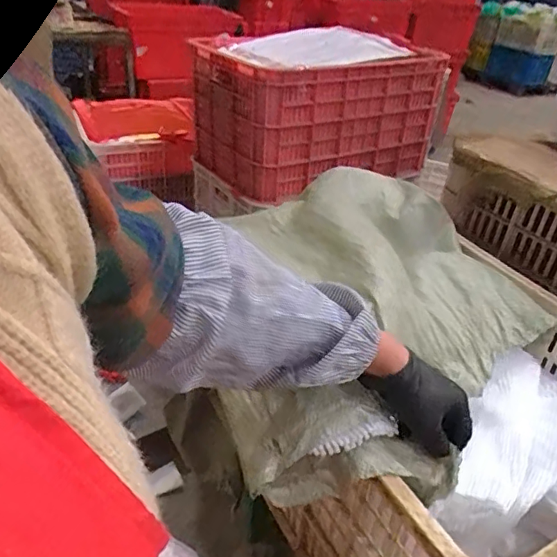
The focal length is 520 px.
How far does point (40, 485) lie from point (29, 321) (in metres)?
0.055

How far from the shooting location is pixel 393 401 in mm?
502

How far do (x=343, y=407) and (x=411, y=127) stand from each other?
104.0 centimetres

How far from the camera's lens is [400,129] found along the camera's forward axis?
135.8 centimetres

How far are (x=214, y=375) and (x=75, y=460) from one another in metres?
0.281

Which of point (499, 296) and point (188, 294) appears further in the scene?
point (499, 296)

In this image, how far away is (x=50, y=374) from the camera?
0.184 metres

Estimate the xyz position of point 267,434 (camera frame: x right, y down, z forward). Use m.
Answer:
(-0.011, 0.153, 0.513)

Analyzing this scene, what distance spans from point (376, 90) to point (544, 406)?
2.868 feet

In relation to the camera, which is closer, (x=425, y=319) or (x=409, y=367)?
(x=409, y=367)

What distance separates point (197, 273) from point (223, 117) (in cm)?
97.0

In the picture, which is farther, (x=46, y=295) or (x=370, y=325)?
(x=370, y=325)

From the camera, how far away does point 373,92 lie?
126.8 cm

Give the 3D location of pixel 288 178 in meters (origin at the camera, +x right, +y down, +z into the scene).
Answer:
(0.024, -0.241, 1.258)

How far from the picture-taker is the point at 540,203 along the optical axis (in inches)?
31.74

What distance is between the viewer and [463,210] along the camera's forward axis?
95.3 cm

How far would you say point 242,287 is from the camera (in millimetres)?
416

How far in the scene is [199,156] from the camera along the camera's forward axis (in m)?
1.405

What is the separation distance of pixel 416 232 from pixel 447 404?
435 mm

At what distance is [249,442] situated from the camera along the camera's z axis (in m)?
0.522

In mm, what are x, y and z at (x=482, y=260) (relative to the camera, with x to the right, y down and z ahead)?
(317, -27, 814)

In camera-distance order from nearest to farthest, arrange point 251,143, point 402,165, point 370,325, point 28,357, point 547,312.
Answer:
point 28,357, point 370,325, point 547,312, point 251,143, point 402,165

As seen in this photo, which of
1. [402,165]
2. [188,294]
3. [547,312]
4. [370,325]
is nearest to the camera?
[188,294]
